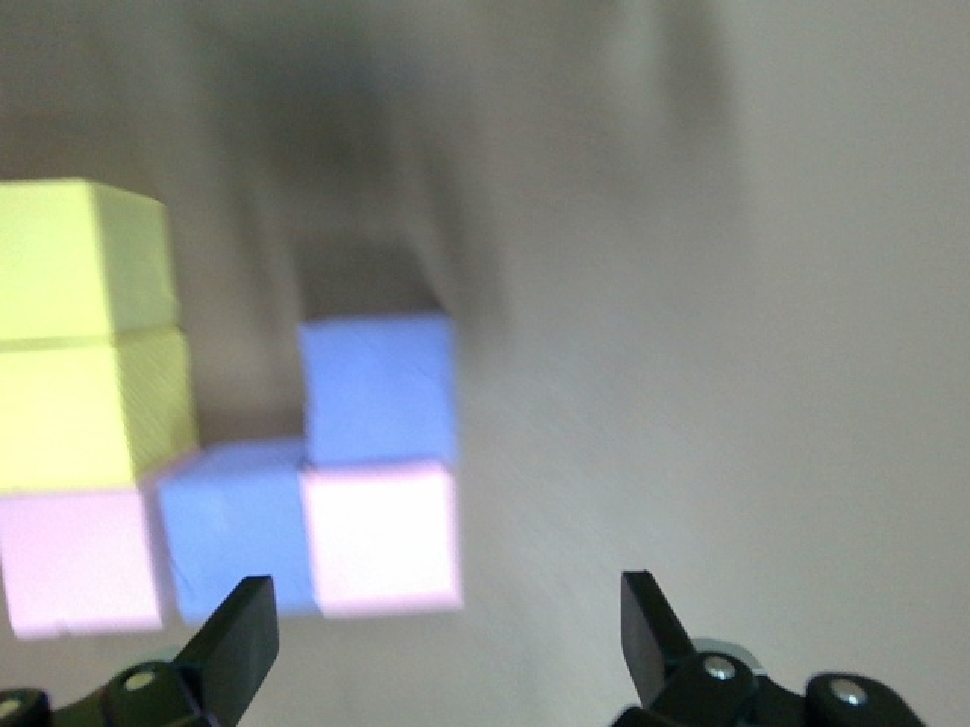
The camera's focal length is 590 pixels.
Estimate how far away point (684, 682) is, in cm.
10.0
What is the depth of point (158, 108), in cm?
27.7
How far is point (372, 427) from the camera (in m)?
0.237
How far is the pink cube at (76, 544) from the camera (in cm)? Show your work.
Physical size: about 5.9 cm
Edges: (73, 494), (84, 634)
Apparent size = sqrt((84 - 73)^2 + (634 - 494)^2) = 140 px
Depth = focal length * physical size / apparent size = 590 * 5.9 / 140 = 24.9 cm
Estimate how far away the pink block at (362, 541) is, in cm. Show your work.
Physical size: about 6.0 cm
Edges: (310, 545), (456, 535)
Apparent size = sqrt((456 - 310)^2 + (545 - 535)^2) = 146 px
Depth = focal length * physical size / apparent size = 590 * 6.0 / 146 = 24.2 cm
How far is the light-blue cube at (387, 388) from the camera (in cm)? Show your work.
Physical size: about 5.8 cm
Edges: (308, 391), (453, 387)
Apparent size = sqrt((453 - 308)^2 + (391 - 387)^2) = 145 px
Depth = focal length * physical size / apparent size = 590 * 5.8 / 145 = 23.6 cm
